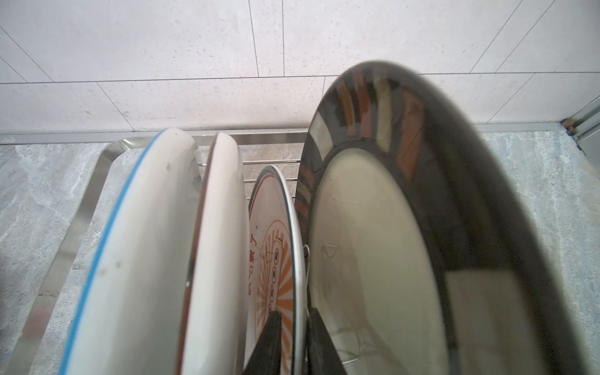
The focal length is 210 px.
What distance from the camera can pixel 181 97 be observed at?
0.332 meters

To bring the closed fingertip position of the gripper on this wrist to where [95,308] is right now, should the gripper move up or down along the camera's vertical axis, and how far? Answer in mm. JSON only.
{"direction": "up", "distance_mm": 26}

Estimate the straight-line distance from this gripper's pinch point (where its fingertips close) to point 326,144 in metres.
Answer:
0.108

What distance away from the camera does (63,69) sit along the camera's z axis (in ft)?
0.952

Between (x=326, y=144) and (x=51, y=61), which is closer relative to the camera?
(x=326, y=144)

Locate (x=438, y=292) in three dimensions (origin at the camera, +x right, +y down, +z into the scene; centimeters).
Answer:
(4.1, 2.3, 5.7)

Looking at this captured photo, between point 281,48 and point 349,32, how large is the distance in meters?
0.088

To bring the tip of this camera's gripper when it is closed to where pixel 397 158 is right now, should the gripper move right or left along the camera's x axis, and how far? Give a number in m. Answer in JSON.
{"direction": "right", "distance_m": 0.038}

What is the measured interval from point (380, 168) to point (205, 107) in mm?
344

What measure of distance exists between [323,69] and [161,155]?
0.944 feet

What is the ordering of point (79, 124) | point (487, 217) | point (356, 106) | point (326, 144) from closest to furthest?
point (487, 217) < point (356, 106) < point (326, 144) < point (79, 124)

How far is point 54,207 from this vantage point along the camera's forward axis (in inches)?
11.78

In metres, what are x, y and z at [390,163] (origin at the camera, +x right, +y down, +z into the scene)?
(0.037, -0.013, 0.077)

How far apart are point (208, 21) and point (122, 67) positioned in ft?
0.472

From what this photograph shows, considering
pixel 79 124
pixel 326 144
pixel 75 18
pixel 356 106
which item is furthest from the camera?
pixel 79 124

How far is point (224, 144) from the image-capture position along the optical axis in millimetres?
91

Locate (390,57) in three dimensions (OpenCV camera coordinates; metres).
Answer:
(0.139, -0.186, 0.290)

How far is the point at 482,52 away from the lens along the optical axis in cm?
28.5

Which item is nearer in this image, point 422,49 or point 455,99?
point 422,49

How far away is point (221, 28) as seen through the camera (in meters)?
0.256

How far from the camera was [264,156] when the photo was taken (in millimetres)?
335

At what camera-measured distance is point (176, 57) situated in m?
0.282

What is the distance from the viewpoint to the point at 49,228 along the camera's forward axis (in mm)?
286

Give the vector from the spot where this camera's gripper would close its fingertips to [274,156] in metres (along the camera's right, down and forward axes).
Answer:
(-0.022, -0.118, 0.240)

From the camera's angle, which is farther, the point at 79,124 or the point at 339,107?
the point at 79,124

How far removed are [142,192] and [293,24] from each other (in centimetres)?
27.5

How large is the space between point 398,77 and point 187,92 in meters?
0.346
